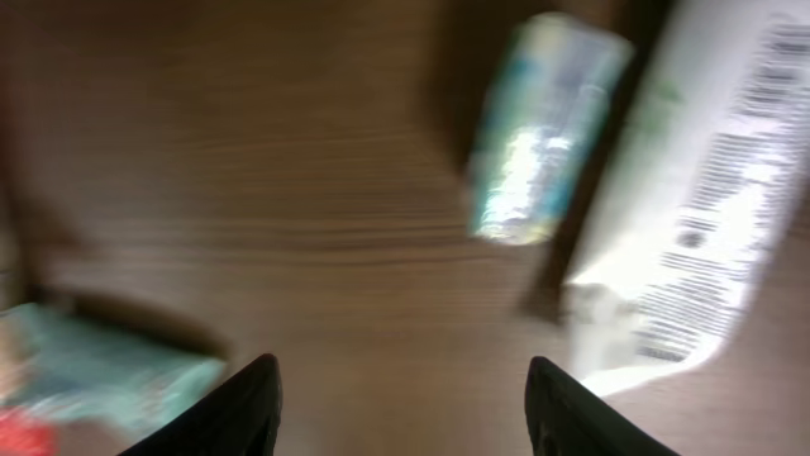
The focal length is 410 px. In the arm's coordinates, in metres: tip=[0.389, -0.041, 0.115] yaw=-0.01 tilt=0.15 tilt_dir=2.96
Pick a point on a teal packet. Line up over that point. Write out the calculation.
Teal packet: at (566, 62)
Spot straight below the gripper: (438, 202)
Gap right in the image ≈ 0.045 m
Gap up in the image ≈ 0.066 m
Image right, in the arm's axes = (cos(yaw), sin(yaw)) = (cos(-0.01), sin(-0.01)) = (1.000, -0.010)
Image up, in the arm's axes = (-sin(yaw), cos(yaw)) = (0.010, 1.000)
Move = gap right * image right + gap up * image up = 0.045 * (1.000, -0.010) + 0.066 * (0.010, 1.000) = (0.046, 0.066) m
New position = tip + move = (0.389, -0.041) + (0.046, 0.066) = (0.435, 0.025) m
Length of the move = sqrt(0.046^2 + 0.066^2) = 0.080 m
Already lined up (within 0.02 m)? 0.080 >= 0.02, so no
